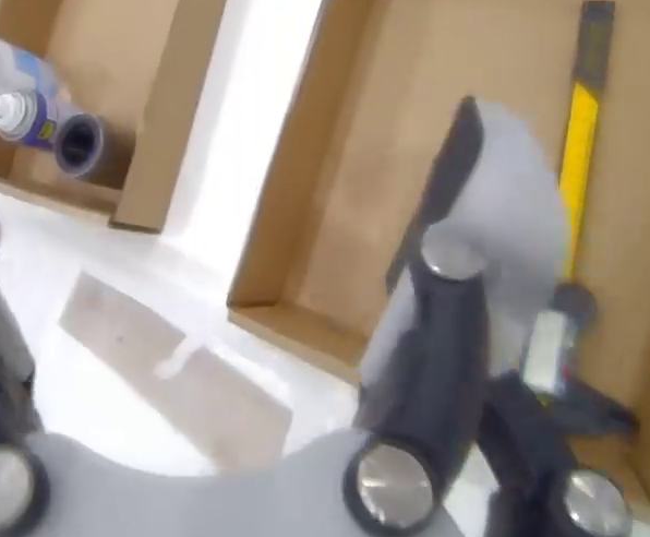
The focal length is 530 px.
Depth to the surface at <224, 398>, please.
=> That's 15.2 inches.
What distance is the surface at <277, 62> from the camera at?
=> The surface at <277, 62> sits about 15.0 inches away.
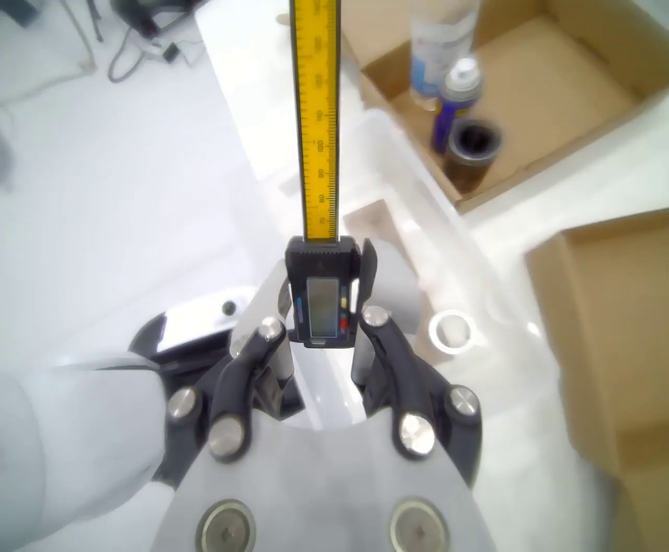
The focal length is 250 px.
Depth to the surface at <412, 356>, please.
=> That's 3.0 inches.
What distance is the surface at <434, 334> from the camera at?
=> The surface at <434, 334> sits about 10.9 inches away.
